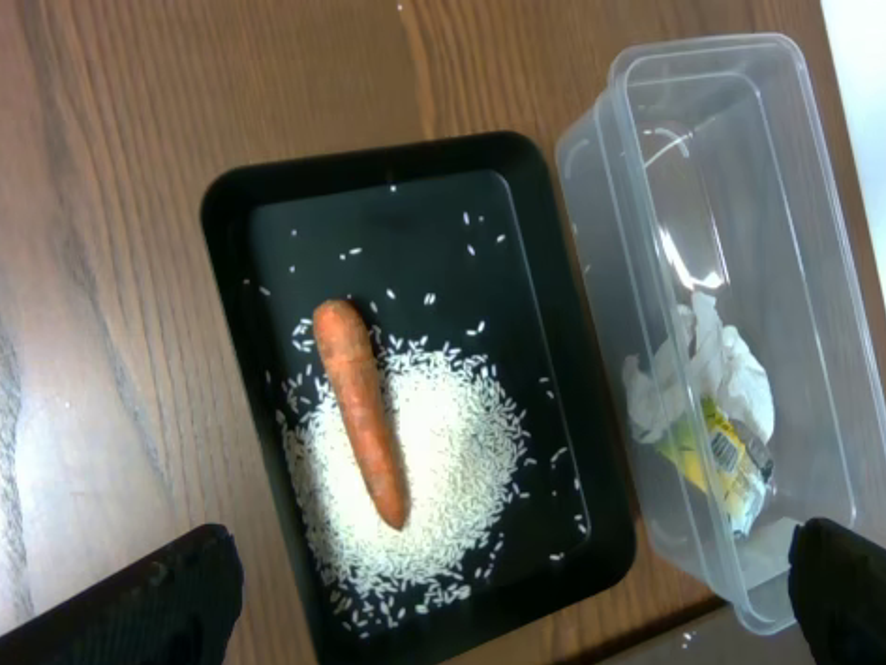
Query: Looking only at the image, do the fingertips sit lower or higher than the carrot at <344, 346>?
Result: lower
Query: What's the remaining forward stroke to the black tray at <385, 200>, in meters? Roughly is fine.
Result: 0.29 m
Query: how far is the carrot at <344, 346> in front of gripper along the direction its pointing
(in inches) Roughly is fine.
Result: 8 in
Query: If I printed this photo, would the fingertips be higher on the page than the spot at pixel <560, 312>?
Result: no
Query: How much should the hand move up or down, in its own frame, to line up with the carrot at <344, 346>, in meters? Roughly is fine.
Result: 0.07 m down
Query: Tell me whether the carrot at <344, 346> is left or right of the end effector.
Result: left
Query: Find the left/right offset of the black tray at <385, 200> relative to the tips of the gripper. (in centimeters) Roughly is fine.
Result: 7 cm left
